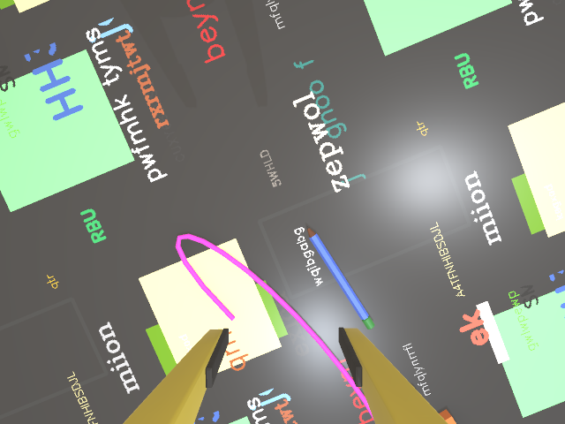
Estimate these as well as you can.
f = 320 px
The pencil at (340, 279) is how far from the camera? 0.29 m
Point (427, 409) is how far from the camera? 0.07 m
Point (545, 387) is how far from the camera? 0.31 m
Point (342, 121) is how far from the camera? 0.29 m
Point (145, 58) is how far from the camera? 0.28 m
